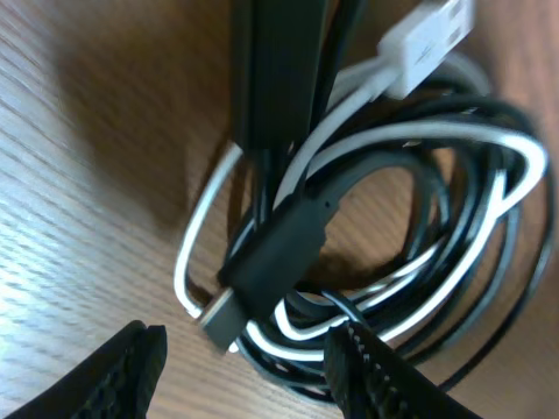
Getting the TCP in line with the white plug near <431, 34> takes 1.7 inches right and 2.8 inches up.
Along the tool axis, the black plug near <273, 256> sits beyond the tool tip by 0.3 inches.
To be in line with the black plug near <273, 256>, the fingertips should slide 0.3 inches right.
Relative to the camera, the white plug near <431, 34> sits at a depth of 3.4 inches.
In the eye-in-hand camera, the up/down gap between the gripper's aim and the black plug near <273, 256> is 0.8 inches up.
